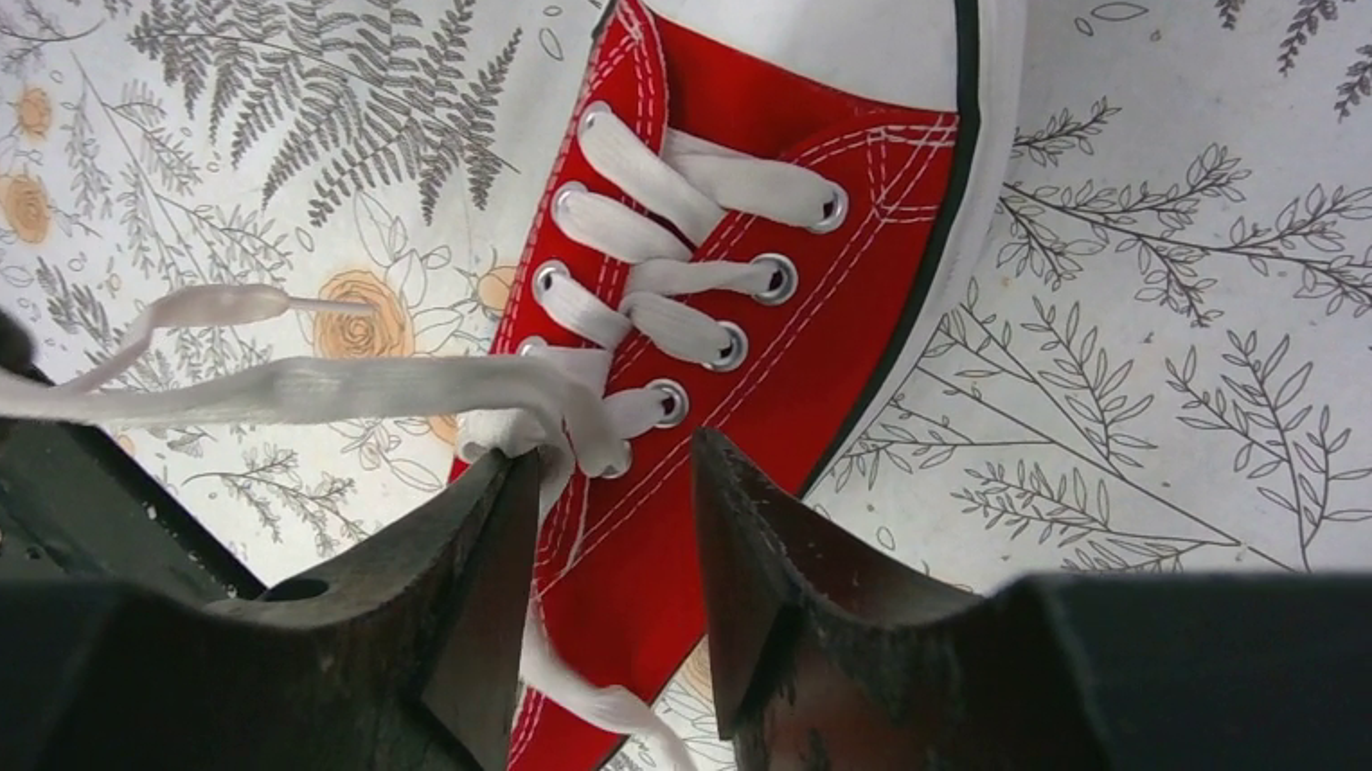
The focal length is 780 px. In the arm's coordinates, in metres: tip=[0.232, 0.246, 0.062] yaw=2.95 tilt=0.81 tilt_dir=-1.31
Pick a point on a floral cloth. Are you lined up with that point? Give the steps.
Floral cloth: pixel (241, 96)
Going straight down, the gripper lands at: (612, 443)
Offset right in the picture ≈ -0.159 m
Offset up in the picture ≈ 0.083 m
Picture right, in the arm's axes = (cos(yaw), sin(yaw)) = (cos(2.95), sin(2.95)) = (-0.982, 0.190)
Picture up, in the arm's axes = (-sin(yaw), cos(yaw)) = (-0.190, -0.982)
Move = offset right × picture right + offset up × picture up = -0.159 × (-0.982, 0.190) + 0.083 × (-0.190, -0.982) = (0.140, -0.112) m
Goal = tip + move = (0.232, 0.246) + (0.140, -0.112) = (0.372, 0.134) m
Length of the move = √(0.140² + (-0.112)²) = 0.179 m
Lined up (within 0.02 m)? 0.179 ≥ 0.02, so no
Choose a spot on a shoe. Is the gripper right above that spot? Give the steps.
Shoe: pixel (754, 241)
Going straight down, the gripper lands at: (612, 443)
Offset right in the picture ≈ 0.023 m
Offset up in the picture ≈ 0.038 m
Picture right, in the arm's axes = (cos(yaw), sin(yaw)) = (cos(2.95), sin(2.95)) = (-0.982, 0.190)
Picture up, in the arm's axes = (-sin(yaw), cos(yaw)) = (-0.190, -0.982)
Move = offset right × picture right + offset up × picture up = 0.023 × (-0.982, 0.190) + 0.038 × (-0.190, -0.982) = (-0.030, -0.033) m
Goal = tip + move = (0.232, 0.246) + (-0.030, -0.033) = (0.202, 0.213) m
Length of the move = √((-0.030)² + (-0.033)²) = 0.045 m
Lined up (within 0.02 m)? 0.045 ≥ 0.02, so no
